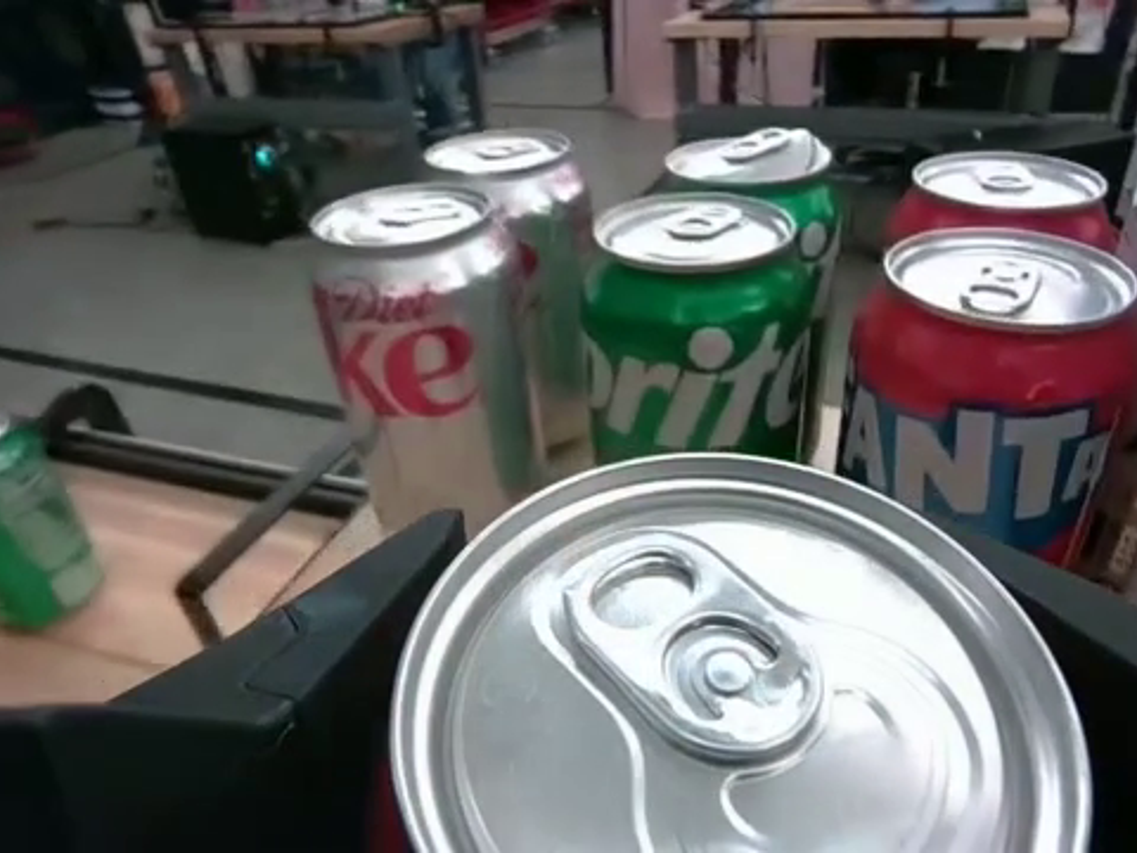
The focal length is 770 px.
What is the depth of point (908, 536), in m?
0.074
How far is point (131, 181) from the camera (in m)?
3.898
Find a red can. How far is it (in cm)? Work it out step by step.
Pixel: (984, 389)
Edges: (856, 324), (1121, 422)
Size in the image = √((1121 - 856)² + (422 - 324)²) = 283 px
Actual size ≈ 6.1 cm
Depth = focal length × actual size / size in the image = 770 × 6.1 / 283 = 16.6 cm
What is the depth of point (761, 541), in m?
0.076
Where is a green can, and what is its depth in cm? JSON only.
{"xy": [702, 356], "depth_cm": 19.4}
